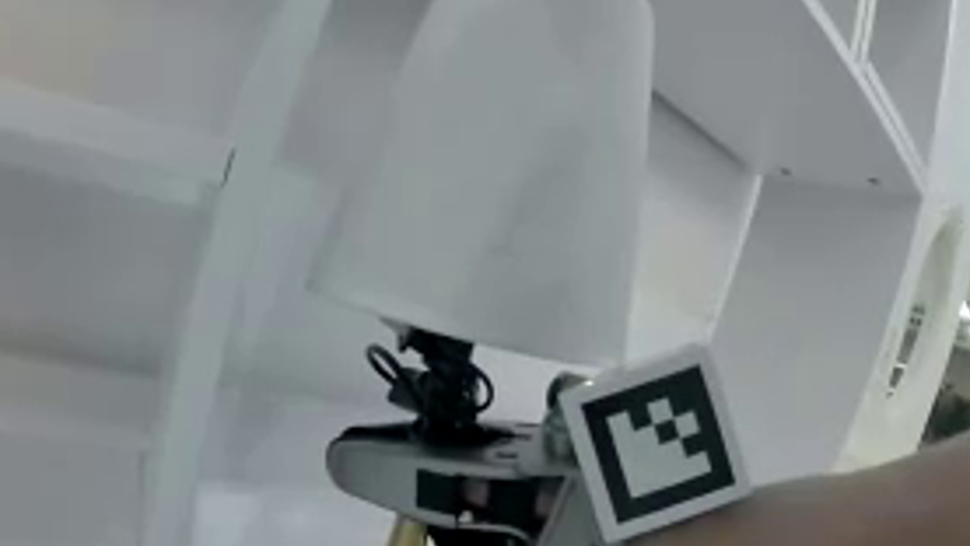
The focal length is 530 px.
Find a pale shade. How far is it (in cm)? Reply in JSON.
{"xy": [492, 218], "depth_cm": 19.6}
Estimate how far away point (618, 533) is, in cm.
19.7
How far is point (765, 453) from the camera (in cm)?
67.5
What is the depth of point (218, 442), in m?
0.411
